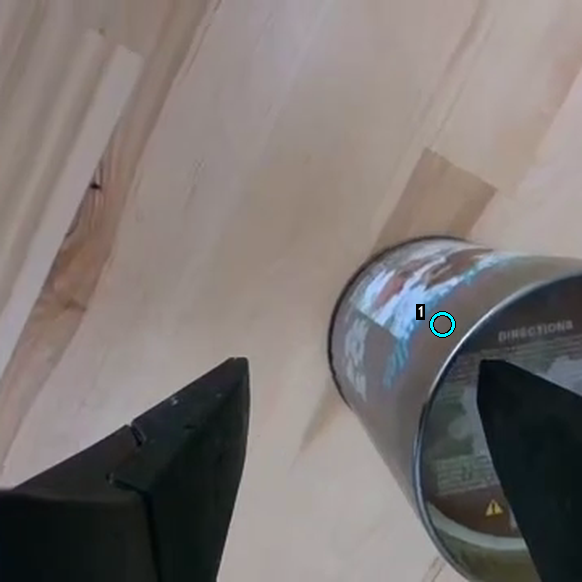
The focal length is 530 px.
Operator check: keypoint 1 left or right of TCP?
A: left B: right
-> B
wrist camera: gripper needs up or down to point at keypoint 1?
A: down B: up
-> B
